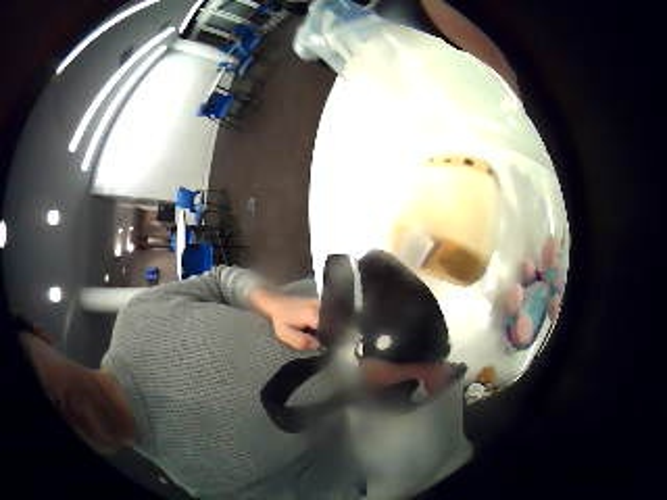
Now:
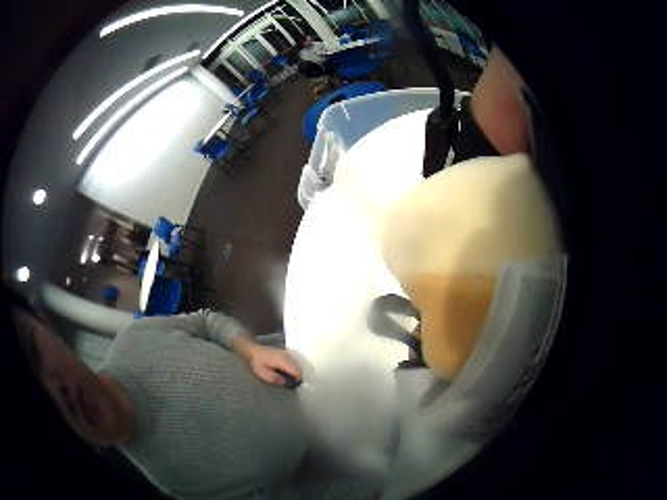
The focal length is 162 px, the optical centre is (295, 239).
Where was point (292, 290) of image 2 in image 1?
[316, 214]
